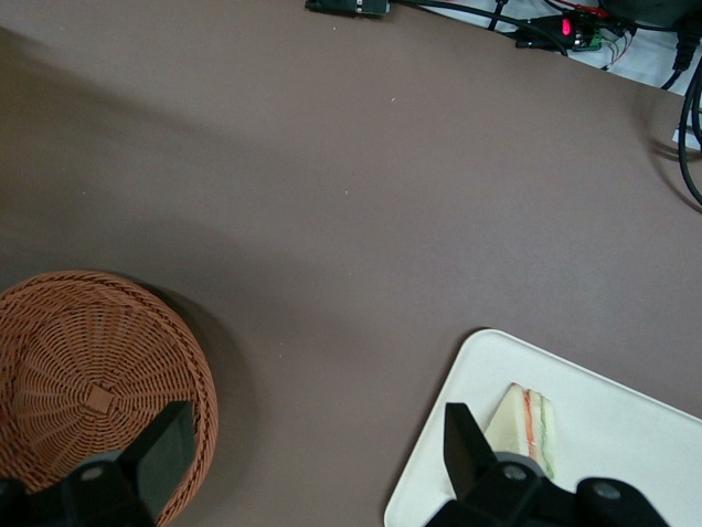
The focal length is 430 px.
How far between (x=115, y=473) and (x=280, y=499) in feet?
1.444

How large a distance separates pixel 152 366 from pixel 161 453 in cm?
39.1

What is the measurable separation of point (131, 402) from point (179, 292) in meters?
0.132

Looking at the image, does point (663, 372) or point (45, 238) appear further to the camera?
point (45, 238)

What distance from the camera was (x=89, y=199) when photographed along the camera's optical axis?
491 millimetres

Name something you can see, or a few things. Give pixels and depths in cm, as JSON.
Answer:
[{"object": "basket", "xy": [86, 380], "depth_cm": 47.4}]

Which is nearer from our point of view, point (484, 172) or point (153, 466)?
point (153, 466)

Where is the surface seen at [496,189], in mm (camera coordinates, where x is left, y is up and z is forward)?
(-158, 80, 465)

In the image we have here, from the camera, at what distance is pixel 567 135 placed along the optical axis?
46.0 cm

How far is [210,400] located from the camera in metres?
0.425

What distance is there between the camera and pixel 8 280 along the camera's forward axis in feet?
1.632

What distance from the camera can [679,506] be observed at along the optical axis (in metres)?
0.459

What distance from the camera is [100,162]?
1.606 ft

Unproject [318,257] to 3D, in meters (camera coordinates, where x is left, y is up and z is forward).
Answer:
(0.036, 0.006, 0.477)

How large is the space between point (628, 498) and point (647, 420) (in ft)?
1.533

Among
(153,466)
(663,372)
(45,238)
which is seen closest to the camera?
(153,466)

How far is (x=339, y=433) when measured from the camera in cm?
48.0

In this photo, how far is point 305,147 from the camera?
0.476 metres
